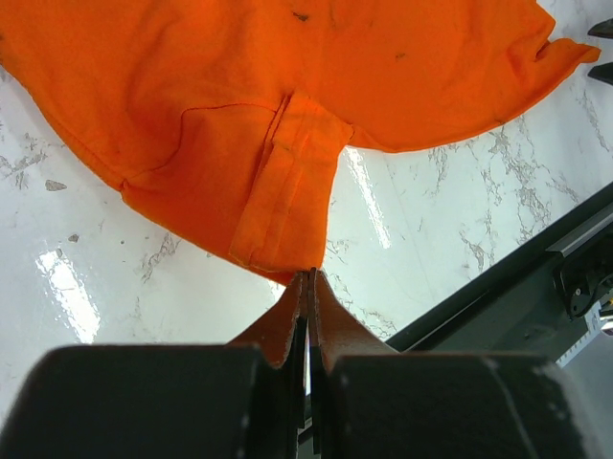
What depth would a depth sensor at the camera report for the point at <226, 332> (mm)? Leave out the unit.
271

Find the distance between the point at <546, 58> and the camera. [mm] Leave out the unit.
398

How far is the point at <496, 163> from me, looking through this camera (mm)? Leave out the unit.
392

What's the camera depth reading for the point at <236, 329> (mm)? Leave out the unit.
275

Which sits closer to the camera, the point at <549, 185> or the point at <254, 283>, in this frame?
point at <254, 283>

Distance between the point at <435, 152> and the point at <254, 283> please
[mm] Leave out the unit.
210

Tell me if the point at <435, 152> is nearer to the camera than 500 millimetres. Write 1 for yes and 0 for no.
1

